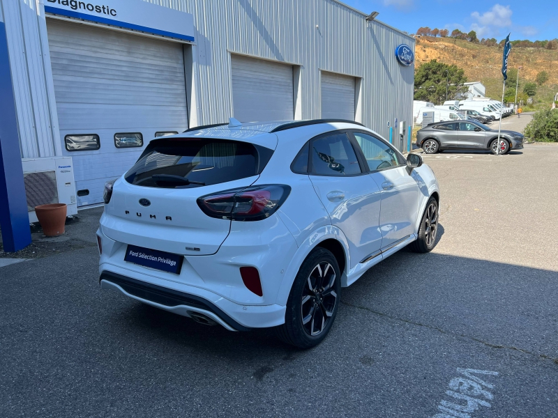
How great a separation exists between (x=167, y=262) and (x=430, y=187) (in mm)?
3636

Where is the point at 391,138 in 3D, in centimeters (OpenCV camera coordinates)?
(508, -316, 1981)

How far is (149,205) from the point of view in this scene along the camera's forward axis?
10.00 feet

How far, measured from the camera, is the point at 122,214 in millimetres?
3264

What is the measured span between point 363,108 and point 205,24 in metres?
8.91

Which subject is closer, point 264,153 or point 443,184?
point 264,153

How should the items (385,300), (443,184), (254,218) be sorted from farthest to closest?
1. (443,184)
2. (385,300)
3. (254,218)

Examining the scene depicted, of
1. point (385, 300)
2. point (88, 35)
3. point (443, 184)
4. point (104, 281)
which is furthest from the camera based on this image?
point (443, 184)

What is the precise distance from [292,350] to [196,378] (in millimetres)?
737

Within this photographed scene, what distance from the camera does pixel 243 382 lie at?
2.85m

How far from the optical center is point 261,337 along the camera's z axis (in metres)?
3.46

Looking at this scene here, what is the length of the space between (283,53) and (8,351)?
37.5 feet

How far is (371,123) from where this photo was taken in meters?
18.5

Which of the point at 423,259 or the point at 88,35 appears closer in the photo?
the point at 423,259

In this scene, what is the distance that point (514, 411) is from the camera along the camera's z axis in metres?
2.53

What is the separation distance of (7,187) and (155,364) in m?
3.95

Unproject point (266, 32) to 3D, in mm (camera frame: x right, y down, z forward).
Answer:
(-341, -4942, 12289)

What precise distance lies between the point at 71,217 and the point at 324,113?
10174 mm

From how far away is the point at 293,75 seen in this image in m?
13.8

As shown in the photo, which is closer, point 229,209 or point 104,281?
point 229,209

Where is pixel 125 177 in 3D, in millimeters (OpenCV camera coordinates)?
(-1204, -243, 3443)

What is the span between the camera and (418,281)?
459 centimetres

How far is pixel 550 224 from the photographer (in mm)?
6855
